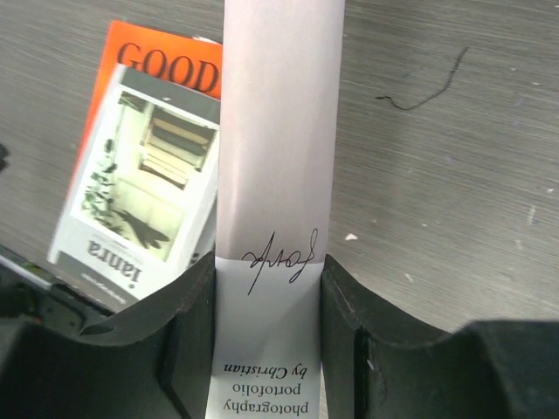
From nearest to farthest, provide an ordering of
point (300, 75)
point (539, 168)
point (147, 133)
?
point (300, 75)
point (539, 168)
point (147, 133)

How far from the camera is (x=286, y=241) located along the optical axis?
12.8cm

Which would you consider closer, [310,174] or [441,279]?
[310,174]

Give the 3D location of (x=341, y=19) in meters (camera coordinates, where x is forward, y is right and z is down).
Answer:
(0.126, 0.021, -0.063)

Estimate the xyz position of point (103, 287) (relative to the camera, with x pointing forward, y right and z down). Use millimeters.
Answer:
(377, -178, 79)

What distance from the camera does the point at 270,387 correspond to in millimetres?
130

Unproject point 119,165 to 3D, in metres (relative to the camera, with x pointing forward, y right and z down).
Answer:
(0.370, -0.158, -0.043)

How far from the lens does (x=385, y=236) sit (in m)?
0.357

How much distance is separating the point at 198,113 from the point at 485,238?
27.7 cm

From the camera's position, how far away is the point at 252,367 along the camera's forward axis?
0.427 feet

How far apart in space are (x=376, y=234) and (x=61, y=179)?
398 mm

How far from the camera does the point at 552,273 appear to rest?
1.032 ft

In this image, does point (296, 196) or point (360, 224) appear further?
point (360, 224)

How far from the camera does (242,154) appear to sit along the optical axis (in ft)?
0.415

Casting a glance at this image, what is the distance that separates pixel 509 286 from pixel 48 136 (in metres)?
0.551

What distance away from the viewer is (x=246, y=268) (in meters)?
0.129

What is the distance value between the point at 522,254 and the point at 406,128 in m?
0.147

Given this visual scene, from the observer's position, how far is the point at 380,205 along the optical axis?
0.358m

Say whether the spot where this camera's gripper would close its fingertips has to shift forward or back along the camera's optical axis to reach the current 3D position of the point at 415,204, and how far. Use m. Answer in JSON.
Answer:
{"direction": "forward", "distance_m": 0.199}

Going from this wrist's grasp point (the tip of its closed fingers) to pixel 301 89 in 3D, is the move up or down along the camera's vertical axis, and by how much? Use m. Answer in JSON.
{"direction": "up", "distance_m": 0.059}

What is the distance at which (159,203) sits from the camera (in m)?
0.356

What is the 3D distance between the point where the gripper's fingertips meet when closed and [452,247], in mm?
248

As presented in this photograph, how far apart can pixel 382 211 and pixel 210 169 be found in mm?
164

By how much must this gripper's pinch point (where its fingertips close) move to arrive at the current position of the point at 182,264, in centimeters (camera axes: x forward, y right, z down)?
(19.7, -8.4, 3.0)

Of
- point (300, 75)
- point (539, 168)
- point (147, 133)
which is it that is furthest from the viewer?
point (147, 133)

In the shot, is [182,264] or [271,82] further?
[182,264]
